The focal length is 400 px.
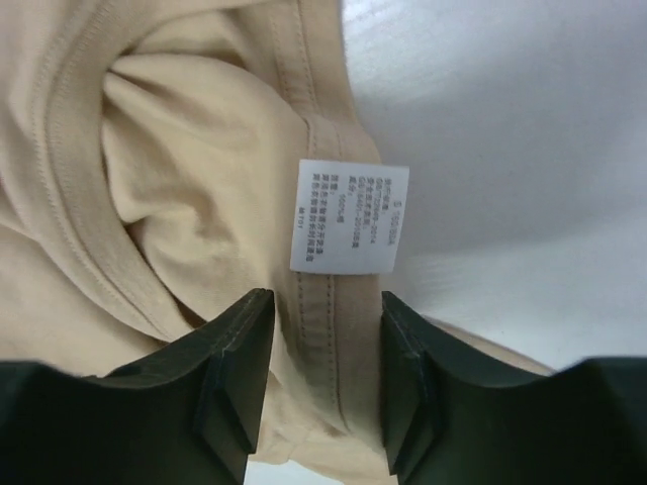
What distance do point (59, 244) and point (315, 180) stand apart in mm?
112

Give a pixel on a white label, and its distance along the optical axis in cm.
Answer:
(349, 214), 11.4 cm

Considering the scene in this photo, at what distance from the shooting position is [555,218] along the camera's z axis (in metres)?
0.143

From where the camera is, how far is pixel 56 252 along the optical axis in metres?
0.156

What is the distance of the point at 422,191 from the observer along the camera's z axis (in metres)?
0.150

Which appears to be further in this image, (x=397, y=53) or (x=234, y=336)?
(x=397, y=53)

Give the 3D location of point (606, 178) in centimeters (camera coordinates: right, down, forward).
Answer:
(9.5, -2.1, 13.2)

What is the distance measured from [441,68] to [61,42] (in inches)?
4.81

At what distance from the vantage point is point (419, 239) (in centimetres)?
16.1

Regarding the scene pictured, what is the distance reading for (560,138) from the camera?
12.9 centimetres

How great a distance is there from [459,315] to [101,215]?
0.156m

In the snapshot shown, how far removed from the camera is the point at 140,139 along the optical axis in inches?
5.93

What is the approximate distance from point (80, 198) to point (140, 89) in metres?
0.048

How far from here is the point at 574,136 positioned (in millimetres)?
127

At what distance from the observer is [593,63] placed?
0.116 meters

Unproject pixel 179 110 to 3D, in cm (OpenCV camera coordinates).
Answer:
(-5.0, -4.6, 13.8)

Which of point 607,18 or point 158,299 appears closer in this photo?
point 607,18

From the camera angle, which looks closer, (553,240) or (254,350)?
(254,350)
